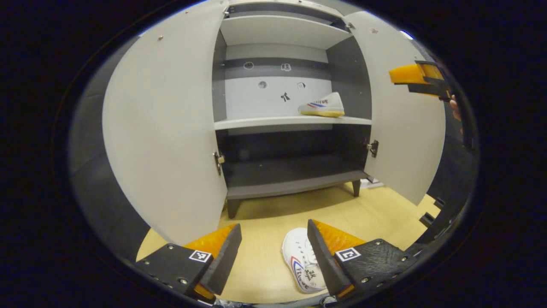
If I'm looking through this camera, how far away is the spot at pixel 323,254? 7.3 cm
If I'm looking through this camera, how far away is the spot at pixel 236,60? 43.9 cm
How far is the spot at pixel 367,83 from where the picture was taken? 31.7 cm
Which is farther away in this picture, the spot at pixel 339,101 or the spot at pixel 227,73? the spot at pixel 227,73
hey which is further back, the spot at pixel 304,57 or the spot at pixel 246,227 the spot at pixel 304,57
